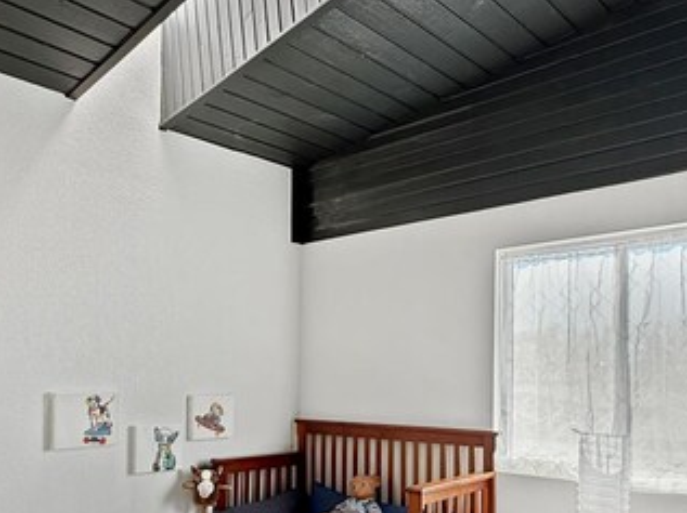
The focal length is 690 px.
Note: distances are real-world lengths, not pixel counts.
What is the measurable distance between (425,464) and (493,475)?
1.41ft

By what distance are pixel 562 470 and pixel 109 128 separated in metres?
2.82

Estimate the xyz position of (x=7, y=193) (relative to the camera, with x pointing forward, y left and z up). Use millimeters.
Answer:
(3221, 1561, 282)

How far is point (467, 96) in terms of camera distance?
12.4ft

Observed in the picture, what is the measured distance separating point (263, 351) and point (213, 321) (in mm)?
420

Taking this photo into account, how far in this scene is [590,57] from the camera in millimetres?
3305

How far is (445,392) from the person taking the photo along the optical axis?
146 inches

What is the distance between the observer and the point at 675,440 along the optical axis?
2901mm

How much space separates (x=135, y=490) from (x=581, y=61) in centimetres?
303

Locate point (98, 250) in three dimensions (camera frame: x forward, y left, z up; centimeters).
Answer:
(353, 125, 2)

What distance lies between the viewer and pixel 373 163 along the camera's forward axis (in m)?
4.19

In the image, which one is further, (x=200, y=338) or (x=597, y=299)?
(x=200, y=338)

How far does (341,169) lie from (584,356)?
1877mm

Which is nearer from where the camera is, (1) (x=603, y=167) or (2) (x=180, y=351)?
(1) (x=603, y=167)

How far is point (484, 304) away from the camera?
3.62 meters

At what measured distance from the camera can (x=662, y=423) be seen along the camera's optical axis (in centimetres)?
294

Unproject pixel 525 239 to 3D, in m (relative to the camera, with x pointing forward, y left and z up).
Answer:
(3.50, -0.90, 0.07)

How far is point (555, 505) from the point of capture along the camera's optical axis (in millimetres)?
3192

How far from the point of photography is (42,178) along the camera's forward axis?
335cm

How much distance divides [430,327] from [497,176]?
0.88m
